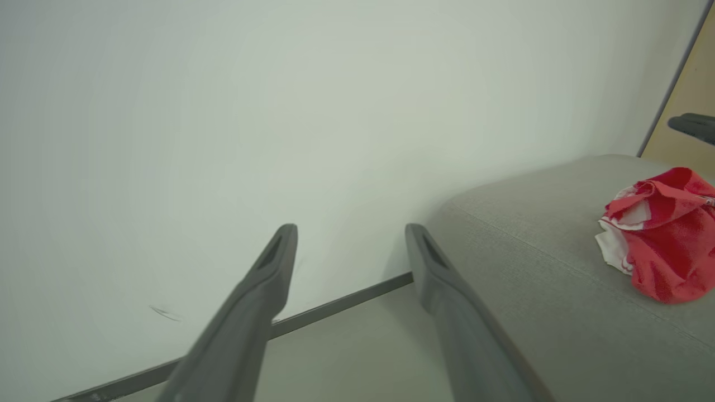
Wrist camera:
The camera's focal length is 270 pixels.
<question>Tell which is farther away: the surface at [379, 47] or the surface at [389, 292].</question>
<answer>The surface at [389, 292]</answer>
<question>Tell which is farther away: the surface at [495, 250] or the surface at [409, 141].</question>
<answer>The surface at [409, 141]</answer>
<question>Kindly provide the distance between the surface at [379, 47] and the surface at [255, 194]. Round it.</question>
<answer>Roughly 33 cm</answer>
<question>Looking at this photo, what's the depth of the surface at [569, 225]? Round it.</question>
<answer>Roughly 47 cm</answer>
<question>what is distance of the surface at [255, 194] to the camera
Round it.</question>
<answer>Roughly 47 cm</answer>
